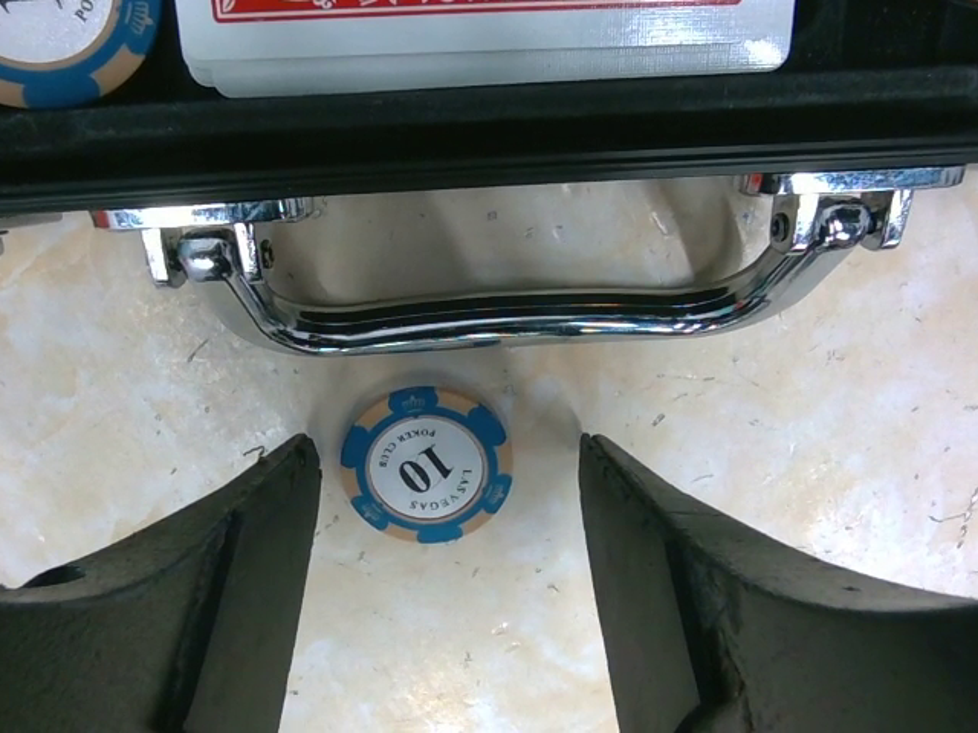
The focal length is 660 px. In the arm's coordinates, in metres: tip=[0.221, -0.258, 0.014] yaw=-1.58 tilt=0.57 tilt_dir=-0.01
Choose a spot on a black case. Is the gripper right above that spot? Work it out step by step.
Black case: at (920, 83)
Spot straight below the gripper: (447, 446)
Error right in the picture ≈ 0.064 m
Error up in the picture ≈ 0.074 m
Picture right, in the arm's axes = (cos(yaw), sin(yaw)) = (cos(-1.58), sin(-1.58)) = (-0.009, -1.000)
Picture up, in the arm's axes = (-sin(yaw), cos(yaw)) = (1.000, -0.009)
Move = error right · picture right + error up · picture up = 0.064 · (-0.009, -1.000) + 0.074 · (1.000, -0.009) = (0.073, -0.065) m
Goal = tip + move = (0.221, -0.258) + (0.073, -0.065) = (0.294, -0.323) m
Length of the move = √(0.073² + (-0.065)²) = 0.098 m
Lined up (within 0.02 m)? 0.098 ≥ 0.02, so no
